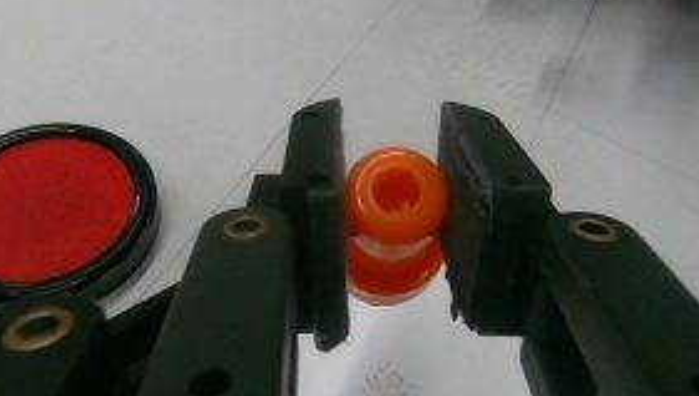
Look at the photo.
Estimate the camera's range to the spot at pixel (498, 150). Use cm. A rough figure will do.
9 centimeters.
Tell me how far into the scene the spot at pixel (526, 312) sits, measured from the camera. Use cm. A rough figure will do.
9 centimeters.
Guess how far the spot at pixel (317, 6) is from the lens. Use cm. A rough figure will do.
27 centimeters.
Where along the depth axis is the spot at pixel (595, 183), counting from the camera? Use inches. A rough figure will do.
9 inches.
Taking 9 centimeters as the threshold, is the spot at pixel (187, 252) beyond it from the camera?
Yes.
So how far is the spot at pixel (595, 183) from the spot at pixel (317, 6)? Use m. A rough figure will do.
0.16 meters.
